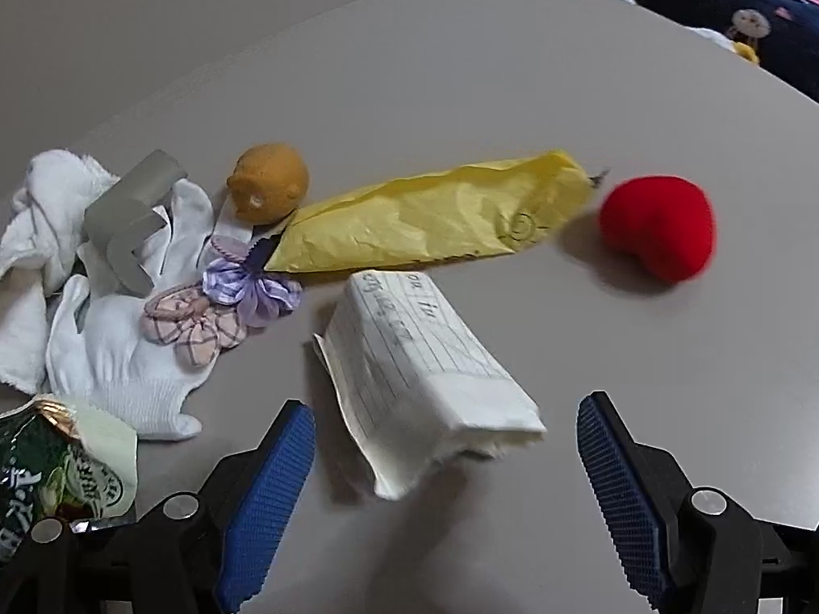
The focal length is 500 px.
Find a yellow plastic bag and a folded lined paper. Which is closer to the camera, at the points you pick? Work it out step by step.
Yellow plastic bag: at (446, 223), depth ≈ 19.4 cm
Folded lined paper: at (422, 377), depth ≈ 13.4 cm
Depths: 13.4 < 19.4
Closer: folded lined paper
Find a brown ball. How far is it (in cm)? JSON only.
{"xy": [269, 183], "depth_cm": 20.4}
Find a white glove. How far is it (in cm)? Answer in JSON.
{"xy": [123, 352], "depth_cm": 16.8}
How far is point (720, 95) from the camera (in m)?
0.259
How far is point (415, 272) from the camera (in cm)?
18.7
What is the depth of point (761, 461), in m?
0.137
